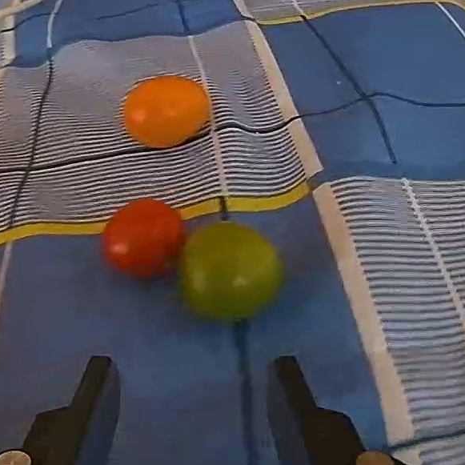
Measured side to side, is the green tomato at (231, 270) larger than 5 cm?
No

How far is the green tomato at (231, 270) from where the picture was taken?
14.9 cm

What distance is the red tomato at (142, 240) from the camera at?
17.1 cm

